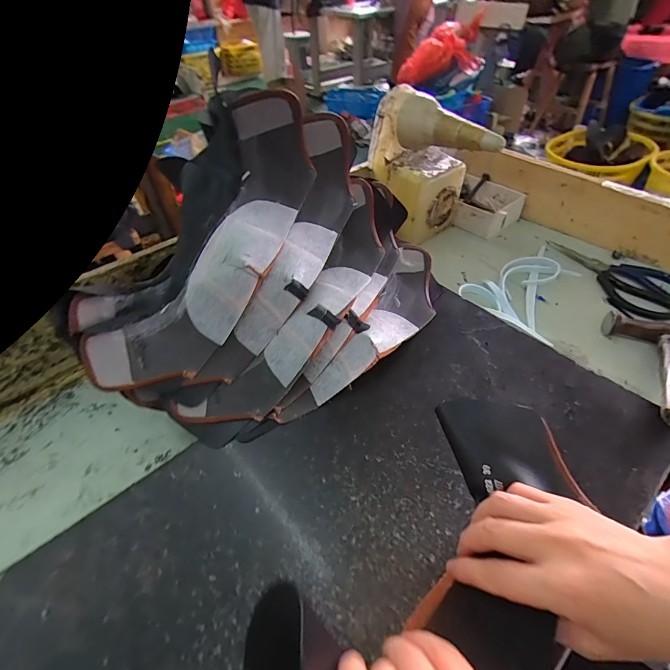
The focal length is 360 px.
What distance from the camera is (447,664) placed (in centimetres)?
18.6

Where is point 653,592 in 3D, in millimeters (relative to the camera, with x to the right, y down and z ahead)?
(168, 135, 190)

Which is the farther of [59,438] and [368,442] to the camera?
[59,438]

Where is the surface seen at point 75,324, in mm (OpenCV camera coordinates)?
(-223, -9, 311)

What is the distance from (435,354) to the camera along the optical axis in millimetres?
409

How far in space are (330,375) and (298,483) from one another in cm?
10.9

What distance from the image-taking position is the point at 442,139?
0.498 meters

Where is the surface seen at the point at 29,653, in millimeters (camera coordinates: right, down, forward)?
(-207, 215, 245)

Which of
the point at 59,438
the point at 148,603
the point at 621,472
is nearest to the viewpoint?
the point at 148,603

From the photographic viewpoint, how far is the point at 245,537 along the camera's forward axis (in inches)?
11.35

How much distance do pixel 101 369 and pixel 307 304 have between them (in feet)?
0.631

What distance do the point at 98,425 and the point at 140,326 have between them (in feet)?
0.507

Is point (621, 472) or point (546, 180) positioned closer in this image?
point (621, 472)

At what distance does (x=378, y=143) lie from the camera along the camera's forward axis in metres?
0.559

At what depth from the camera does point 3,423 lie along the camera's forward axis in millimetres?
407

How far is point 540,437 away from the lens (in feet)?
0.902

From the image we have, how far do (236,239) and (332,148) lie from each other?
0.428ft

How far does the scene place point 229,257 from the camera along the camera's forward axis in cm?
32.9

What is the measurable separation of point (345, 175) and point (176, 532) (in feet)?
1.185

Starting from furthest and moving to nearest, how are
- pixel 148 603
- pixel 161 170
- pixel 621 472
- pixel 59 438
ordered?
pixel 161 170 → pixel 59 438 → pixel 621 472 → pixel 148 603

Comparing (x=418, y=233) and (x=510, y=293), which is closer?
(x=510, y=293)

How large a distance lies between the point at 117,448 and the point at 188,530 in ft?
0.483

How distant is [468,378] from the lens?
1.259 ft
